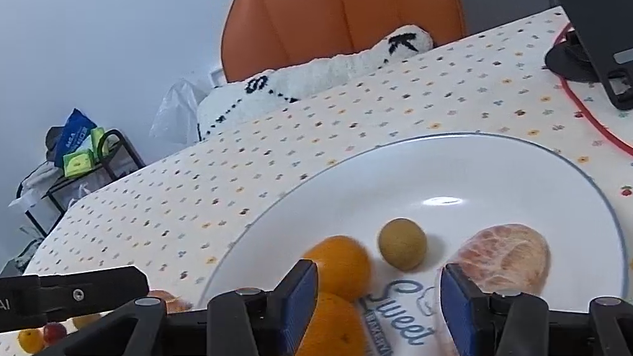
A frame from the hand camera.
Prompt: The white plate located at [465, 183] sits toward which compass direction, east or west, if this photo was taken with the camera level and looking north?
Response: east

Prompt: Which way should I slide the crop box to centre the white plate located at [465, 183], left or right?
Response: right

